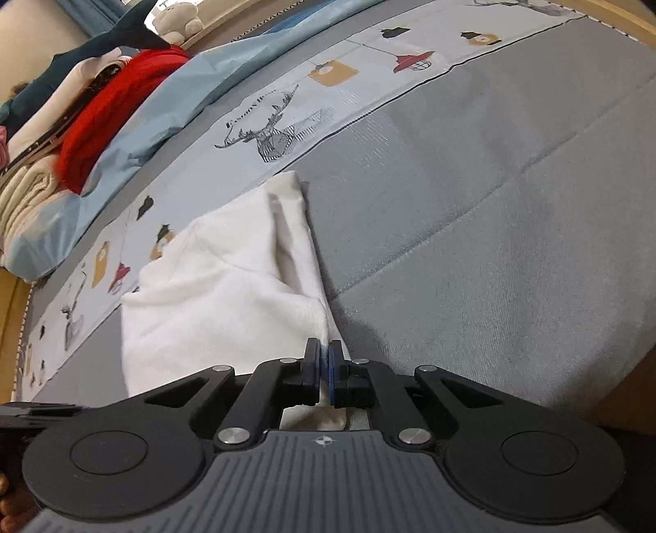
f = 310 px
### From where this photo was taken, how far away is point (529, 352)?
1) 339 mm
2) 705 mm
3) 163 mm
3)

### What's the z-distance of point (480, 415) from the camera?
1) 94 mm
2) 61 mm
2)

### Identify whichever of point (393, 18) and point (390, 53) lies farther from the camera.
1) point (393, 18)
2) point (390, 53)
1)

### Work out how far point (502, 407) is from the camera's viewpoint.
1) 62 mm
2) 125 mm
1)

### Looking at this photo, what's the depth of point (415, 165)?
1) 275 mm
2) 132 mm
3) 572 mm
1)

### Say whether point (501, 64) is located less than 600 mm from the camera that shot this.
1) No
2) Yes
2)

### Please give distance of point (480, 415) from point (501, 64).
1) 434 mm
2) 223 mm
1)

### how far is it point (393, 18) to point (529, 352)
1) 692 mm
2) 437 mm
1)

